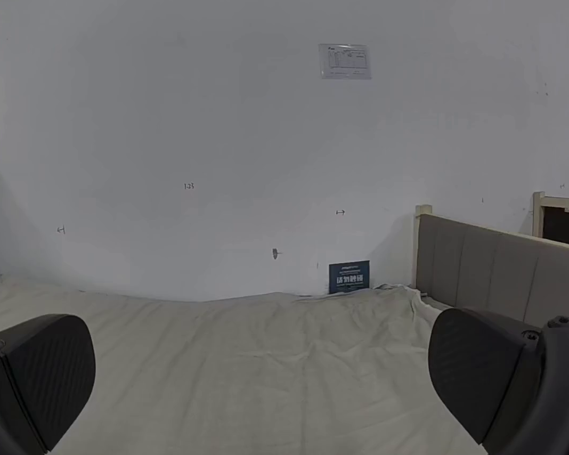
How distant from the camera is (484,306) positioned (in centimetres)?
72.8

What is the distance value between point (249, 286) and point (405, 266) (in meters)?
0.690

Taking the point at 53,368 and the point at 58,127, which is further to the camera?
the point at 58,127

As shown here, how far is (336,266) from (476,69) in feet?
3.880

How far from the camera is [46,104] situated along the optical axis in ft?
3.454

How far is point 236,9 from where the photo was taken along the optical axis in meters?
1.054

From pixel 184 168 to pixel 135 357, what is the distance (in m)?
0.739

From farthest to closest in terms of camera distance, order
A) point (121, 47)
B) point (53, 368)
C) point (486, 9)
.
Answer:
point (486, 9) → point (121, 47) → point (53, 368)

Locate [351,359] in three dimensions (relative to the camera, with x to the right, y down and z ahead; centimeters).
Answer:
(17.7, 35.3, 75.3)

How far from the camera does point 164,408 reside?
56.2 centimetres

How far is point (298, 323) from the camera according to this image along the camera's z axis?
3.237ft

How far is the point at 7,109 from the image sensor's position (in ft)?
3.385

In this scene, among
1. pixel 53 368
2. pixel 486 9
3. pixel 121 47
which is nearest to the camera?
pixel 53 368

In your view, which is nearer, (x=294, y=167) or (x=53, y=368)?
(x=53, y=368)

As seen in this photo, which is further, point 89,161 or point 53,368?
point 89,161

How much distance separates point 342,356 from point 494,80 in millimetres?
1469

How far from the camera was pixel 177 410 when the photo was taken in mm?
563

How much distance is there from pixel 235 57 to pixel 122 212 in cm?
81.8

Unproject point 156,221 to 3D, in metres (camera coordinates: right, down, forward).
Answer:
(-0.528, -0.011, 1.184)

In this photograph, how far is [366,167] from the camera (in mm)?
1215

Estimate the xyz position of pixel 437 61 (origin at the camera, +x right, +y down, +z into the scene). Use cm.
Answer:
(74.1, -73.8, 115.5)

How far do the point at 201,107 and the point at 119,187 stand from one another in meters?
0.492

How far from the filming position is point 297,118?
3.803 feet
